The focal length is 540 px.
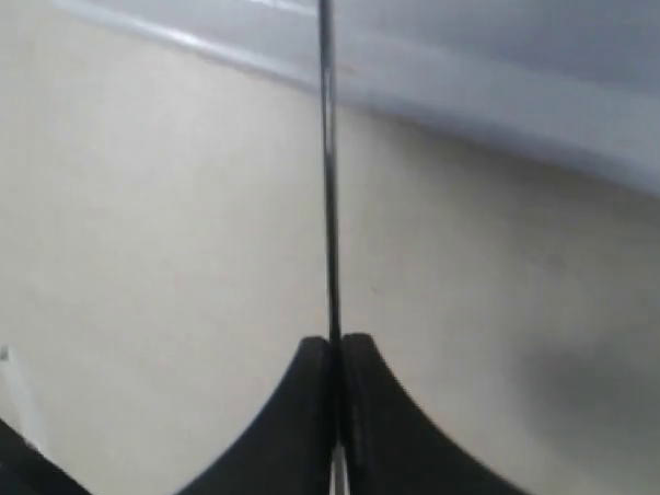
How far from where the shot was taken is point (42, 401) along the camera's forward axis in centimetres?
27.9

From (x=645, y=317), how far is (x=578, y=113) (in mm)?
49

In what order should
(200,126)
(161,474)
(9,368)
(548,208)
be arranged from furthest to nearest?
(9,368)
(161,474)
(200,126)
(548,208)

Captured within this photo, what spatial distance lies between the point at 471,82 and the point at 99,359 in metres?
0.200

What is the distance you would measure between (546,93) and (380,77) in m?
0.041

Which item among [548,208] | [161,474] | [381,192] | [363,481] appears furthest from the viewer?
[161,474]

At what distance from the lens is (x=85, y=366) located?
0.820 ft

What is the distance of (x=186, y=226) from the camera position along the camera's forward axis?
19.5cm

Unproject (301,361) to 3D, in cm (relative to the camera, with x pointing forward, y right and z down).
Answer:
(10.2, -0.5, 2.2)

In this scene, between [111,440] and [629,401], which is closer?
[629,401]

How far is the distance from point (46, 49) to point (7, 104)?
0.039m

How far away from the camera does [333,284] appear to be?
166 mm

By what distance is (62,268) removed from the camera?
24.1 cm

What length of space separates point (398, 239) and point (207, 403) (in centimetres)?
11.0

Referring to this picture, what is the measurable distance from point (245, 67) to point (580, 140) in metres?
0.095

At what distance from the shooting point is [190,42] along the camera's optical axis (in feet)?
0.540

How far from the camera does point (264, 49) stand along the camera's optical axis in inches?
6.03

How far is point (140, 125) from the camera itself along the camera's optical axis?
19.4cm

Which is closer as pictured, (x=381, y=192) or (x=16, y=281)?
(x=381, y=192)

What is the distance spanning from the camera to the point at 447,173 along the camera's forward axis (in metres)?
0.140

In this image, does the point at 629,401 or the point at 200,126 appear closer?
the point at 629,401

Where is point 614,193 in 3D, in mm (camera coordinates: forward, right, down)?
(122, 64, -12)

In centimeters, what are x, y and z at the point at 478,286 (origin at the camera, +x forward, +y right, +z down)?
(14.4, 4.0, 1.0)
